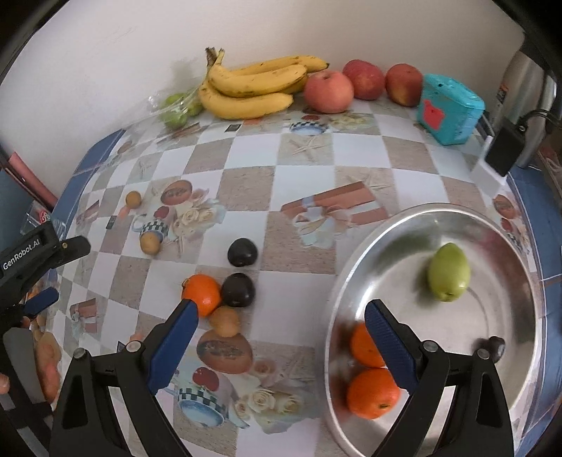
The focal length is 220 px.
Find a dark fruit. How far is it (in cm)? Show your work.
Pixel: (237, 291)
Edges: (237, 272), (237, 307)
Size in the image = 307 - 272 = 35 px
Physical size ≈ 2.8 cm
Distance = focal length × physical size / size in the image = 220 × 2.8 / 35 = 17.6 cm
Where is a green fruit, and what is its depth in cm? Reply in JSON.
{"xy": [449, 269], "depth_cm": 12.5}
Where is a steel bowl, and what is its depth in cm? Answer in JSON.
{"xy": [387, 269], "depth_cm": 16.1}
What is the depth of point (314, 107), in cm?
26.2
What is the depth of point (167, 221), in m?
0.234
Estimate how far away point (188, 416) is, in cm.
13.5
